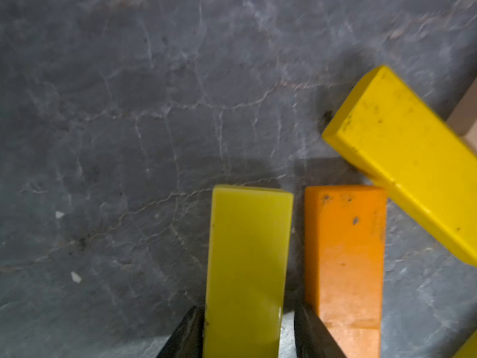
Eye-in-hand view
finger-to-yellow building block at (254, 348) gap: 0.5in
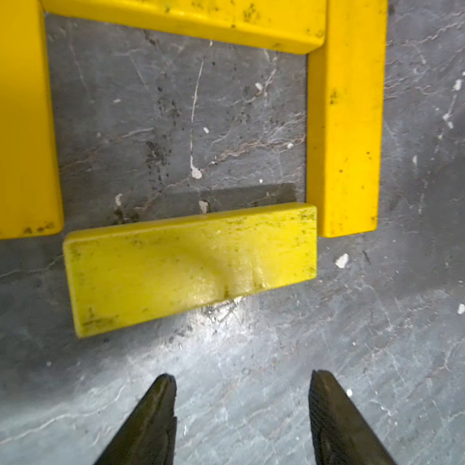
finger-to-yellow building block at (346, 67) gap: 4.5in
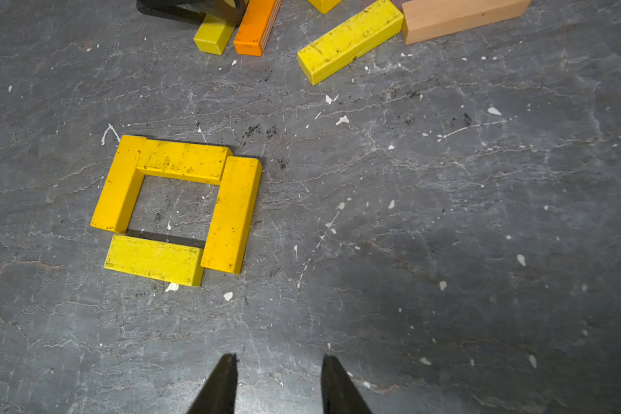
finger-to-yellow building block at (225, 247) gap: 4.7in
